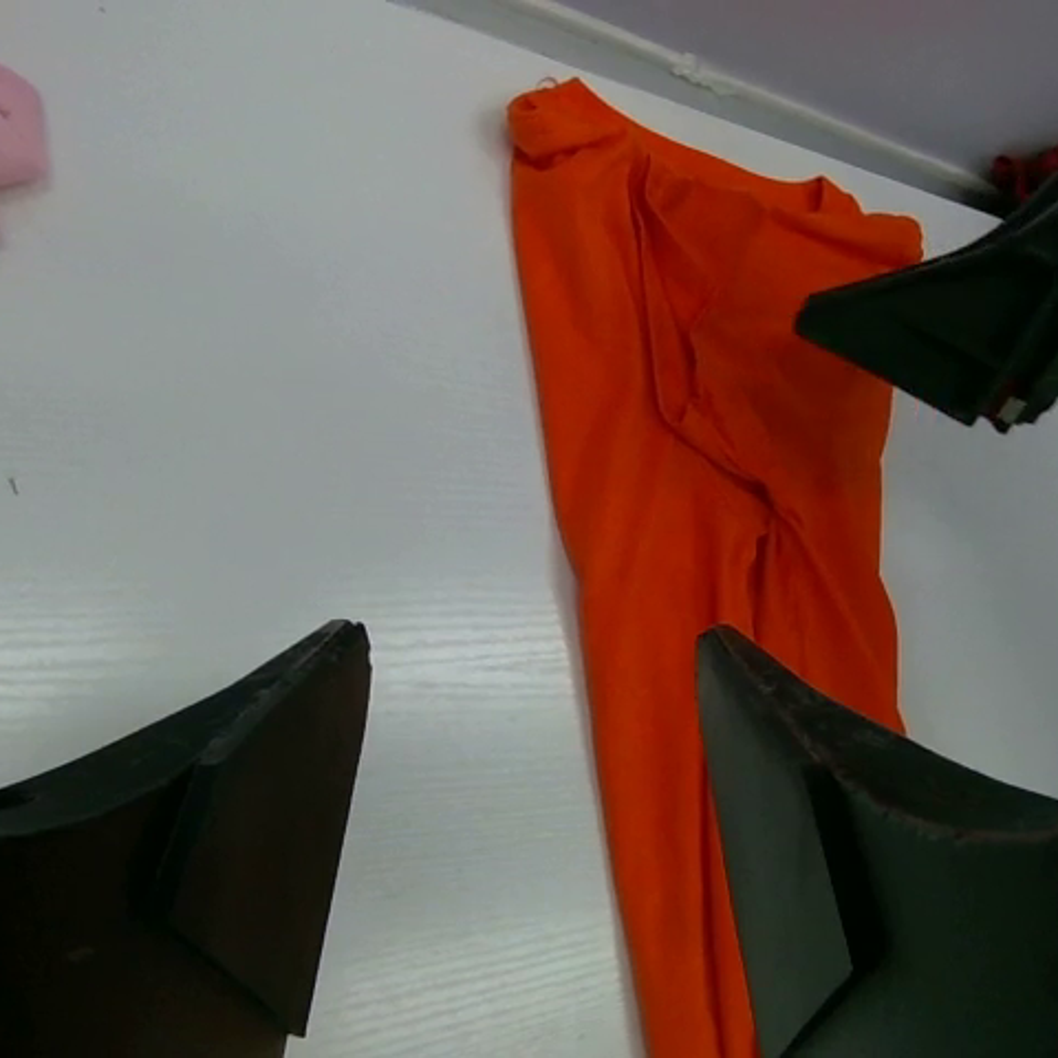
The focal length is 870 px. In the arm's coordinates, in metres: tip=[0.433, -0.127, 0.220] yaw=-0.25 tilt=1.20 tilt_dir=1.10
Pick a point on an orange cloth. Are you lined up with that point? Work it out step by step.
Orange cloth: at (717, 446)
Going straight down, the gripper lands at: (292, 706)
Error right in the image: about 0.189 m
Error up in the image: about 0.129 m
Image right, in the arm's axes = (cos(yaw), sin(yaw)) = (cos(-0.25), sin(-0.25)) = (0.969, -0.247)
Image up, in the arm's axes = (-sin(yaw), cos(yaw)) = (0.247, 0.969)
Move = error right * image right + error up * image up = 0.189 * (0.969, -0.247) + 0.129 * (0.247, 0.969) = (0.215, 0.078) m
Target = tip + move = (0.433, -0.127) + (0.215, 0.078) = (0.648, -0.049) m
Length of the move = sqrt(0.215^2 + 0.078^2) = 0.229 m
Lined up (within 0.02 m)? 0.229 >= 0.02, so no
